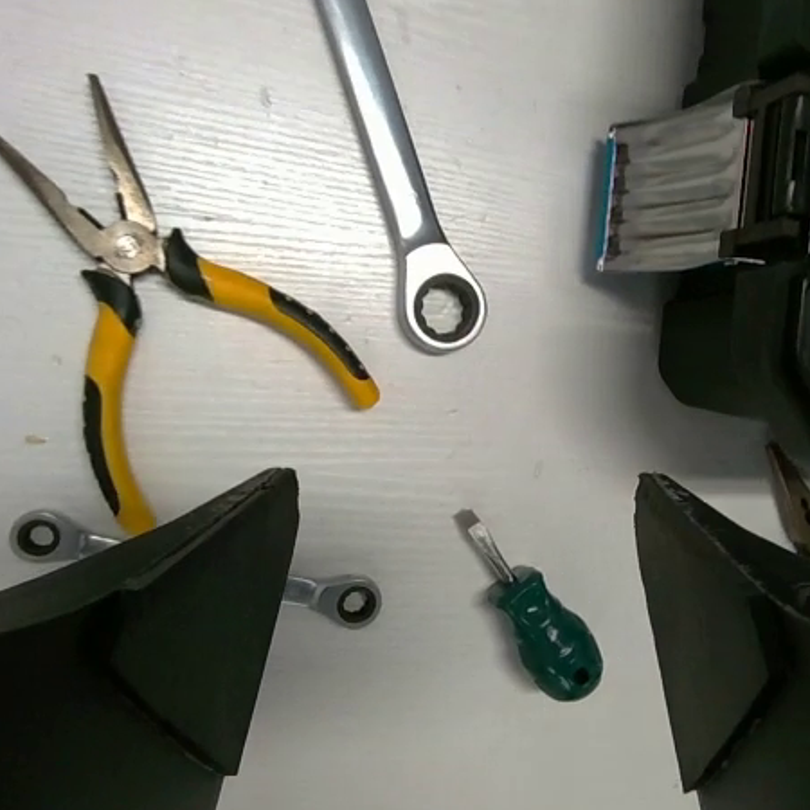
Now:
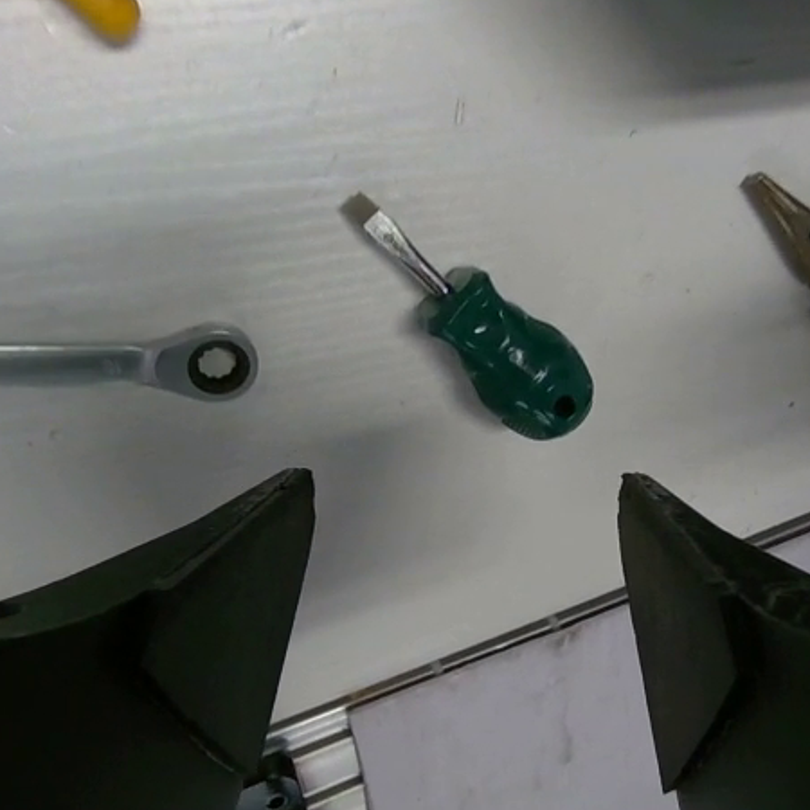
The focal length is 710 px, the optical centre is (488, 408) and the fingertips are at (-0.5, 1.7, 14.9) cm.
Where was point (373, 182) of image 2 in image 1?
[477, 503]
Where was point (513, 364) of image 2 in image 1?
[549, 639]
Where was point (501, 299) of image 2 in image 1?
[548, 592]
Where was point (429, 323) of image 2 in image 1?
[497, 600]
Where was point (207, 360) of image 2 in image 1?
[350, 599]
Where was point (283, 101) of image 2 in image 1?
[437, 449]
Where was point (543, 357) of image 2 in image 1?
[570, 637]
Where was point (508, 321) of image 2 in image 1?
[550, 608]
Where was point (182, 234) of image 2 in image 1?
[358, 516]
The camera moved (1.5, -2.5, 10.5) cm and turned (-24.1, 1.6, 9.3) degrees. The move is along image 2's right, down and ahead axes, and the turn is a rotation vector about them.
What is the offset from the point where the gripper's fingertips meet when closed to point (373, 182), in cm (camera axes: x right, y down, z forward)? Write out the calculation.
Same point in image 1: (477, 503)
Lens distortion: small
Corrected for the turn = (477, 503) rotated by (24.1, -1.6, -9.3) degrees = (447, 202)
Disparity in x = 447 - 373 = 74 px
Pixels from centre = 447 - 488 = -41 px
Depth = (focal length × move right - pixels from centre × move ahead) / disparity = (710 × 1.5 - (-41) × 10.5) / 74 = (1065 - (-430.5)) / 74 = 1495.5 / 74 = 20.2 cm
Right of the camera = (x - centre x) × depth / focal length = (373 - 488) × 20.2 / 710 = -3.3 cm
Down from the camera = (y - centre y) × depth / focal length = (182 - 408) × 20.2 / 710 = -6.4 cm
Offset = (right, down, depth) - fingertips = (-3.3, -6.4, 20.2) - (-0.5, 1.7, 14.9) = (-2.8, -8.1, 5.3) cm
Is that point where the fingertips would close? no
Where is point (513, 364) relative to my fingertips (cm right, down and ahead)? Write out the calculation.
Same point in image 1: (549, 639)
Lens distortion: small
Corrected for the turn = (549, 639) rotated by (24.1, -1.6, -9.3) degrees = (538, 323)
Disparity in y = 323 - 364 = -41 px
Pixels from centre = 323 - 408 = -85 px
Depth = (focal length × move down - pixels from centre × move ahead) / disparity = (710 × (-2.5) - (-85) × 10.5) / (-41) = (-1775 - (-892.5)) / (-41) = -882.5 / (-41) = 21.5 cm
Right of the camera = (x - centre x) × depth / focal length = (513 - 488) × 21.5 / 710 = 0.8 cm
Down from the camera = (y - centre y) × depth / focal length = (364 - 408) × 21.5 / 710 = -1.3 cm
Offset = (right, down, depth) - fingertips = (0.8, -1.3, 21.5) - (-0.5, 1.7, 14.9) = (1.3, -3.0, 6.6) cm
Is that point where the fingertips would close? no
